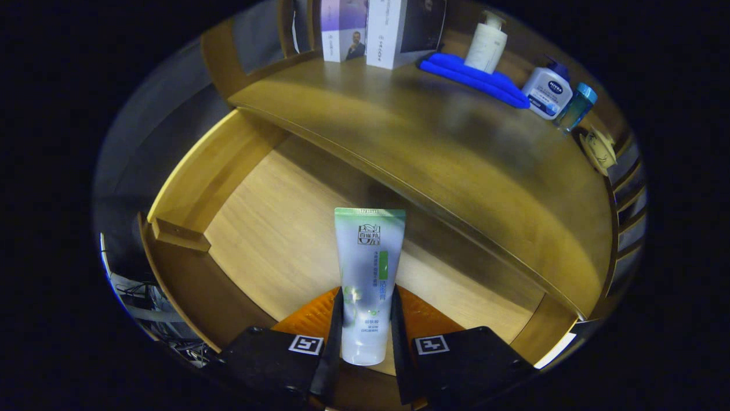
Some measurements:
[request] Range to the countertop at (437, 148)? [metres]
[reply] 0.106
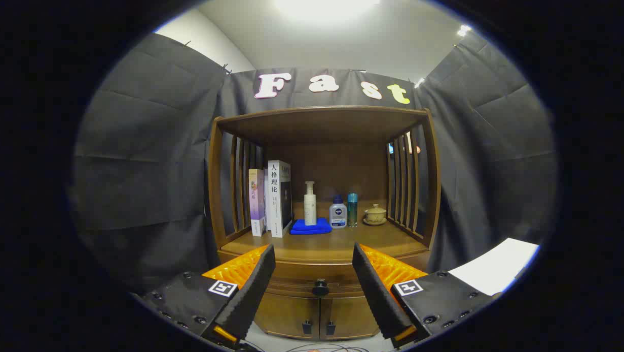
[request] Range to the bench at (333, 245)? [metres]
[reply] 0.416
